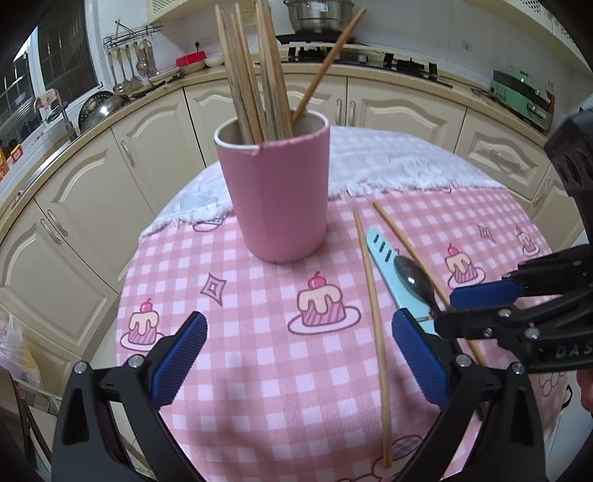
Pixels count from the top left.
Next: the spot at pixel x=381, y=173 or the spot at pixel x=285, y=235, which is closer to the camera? the spot at pixel x=285, y=235
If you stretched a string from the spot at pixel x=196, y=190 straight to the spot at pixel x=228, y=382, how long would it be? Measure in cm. about 23.8cm
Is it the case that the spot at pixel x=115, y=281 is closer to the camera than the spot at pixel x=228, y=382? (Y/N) N
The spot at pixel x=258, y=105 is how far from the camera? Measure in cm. about 15.3cm
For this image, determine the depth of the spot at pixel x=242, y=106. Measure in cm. about 15.0cm
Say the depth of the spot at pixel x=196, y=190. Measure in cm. about 27.6cm
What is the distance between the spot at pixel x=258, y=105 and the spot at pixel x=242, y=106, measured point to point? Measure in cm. about 1.3cm
